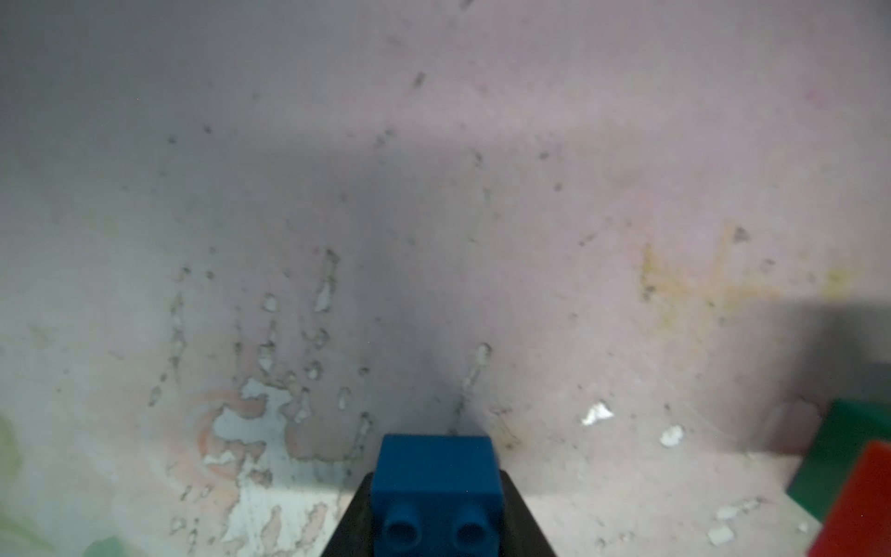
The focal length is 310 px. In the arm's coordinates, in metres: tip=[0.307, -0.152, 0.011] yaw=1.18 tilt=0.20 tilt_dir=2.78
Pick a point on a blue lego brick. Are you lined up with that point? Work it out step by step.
Blue lego brick: pixel (437, 481)
Going straight down, the gripper lands at: (436, 474)
Gap right in the image ≈ 0.000 m
Gap up in the image ≈ 0.013 m (measured parallel to the ground, though from here the point appears below the landing spot)
Image right, in the arm's axes = (cos(yaw), sin(yaw)) = (cos(1.18), sin(1.18)) = (0.381, 0.925)
Image up, in the arm's axes = (-sin(yaw), cos(yaw)) = (-0.925, 0.381)
Move = gap right × image right + gap up × image up = 0.000 × (0.381, 0.925) + 0.013 × (-0.925, 0.381) = (-0.012, 0.005) m
New position = tip + move = (0.307, -0.152) + (-0.012, 0.005) = (0.295, -0.147) m
Length of the move = √((-0.012)² + 0.005²) = 0.013 m
Lined up (within 0.02 m)? 0.013 < 0.02, so yes
